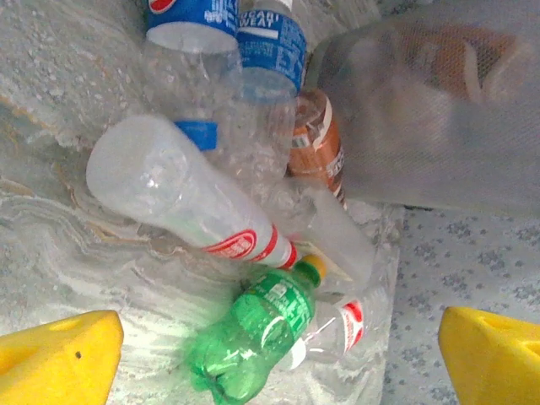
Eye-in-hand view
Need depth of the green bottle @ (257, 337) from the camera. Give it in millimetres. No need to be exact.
249 mm

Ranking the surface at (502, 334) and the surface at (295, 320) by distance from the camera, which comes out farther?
the surface at (295, 320)

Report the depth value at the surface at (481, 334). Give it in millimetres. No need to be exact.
75 mm

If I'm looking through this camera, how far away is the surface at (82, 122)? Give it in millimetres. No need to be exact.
189 mm

